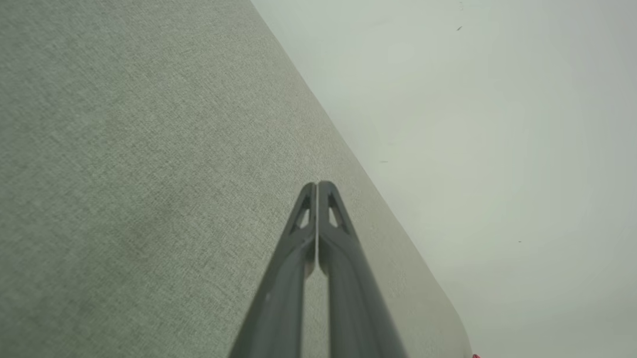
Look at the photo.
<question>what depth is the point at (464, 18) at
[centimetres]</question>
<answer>48.7</answer>
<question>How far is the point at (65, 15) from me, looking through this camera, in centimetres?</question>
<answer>16.1</answer>
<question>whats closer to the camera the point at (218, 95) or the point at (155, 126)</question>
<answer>point at (155, 126)</answer>
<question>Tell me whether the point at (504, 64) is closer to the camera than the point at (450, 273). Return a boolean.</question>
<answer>True</answer>
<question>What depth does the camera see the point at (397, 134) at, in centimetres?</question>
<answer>60.7</answer>
